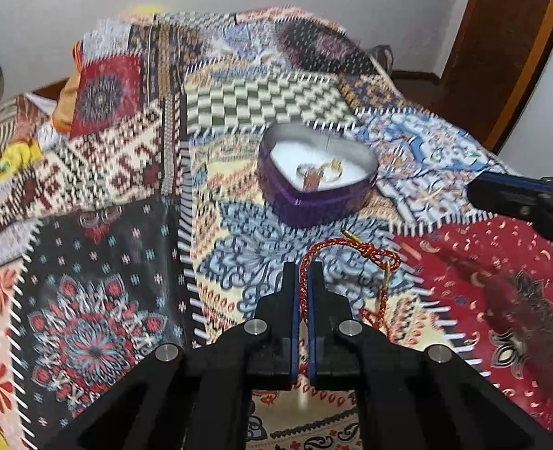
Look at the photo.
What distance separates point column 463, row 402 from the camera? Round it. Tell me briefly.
About 0.05m from the camera.
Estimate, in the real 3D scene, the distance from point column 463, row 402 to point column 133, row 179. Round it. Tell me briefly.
Somewhere around 0.29m.
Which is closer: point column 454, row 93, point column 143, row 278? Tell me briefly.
Point column 143, row 278.
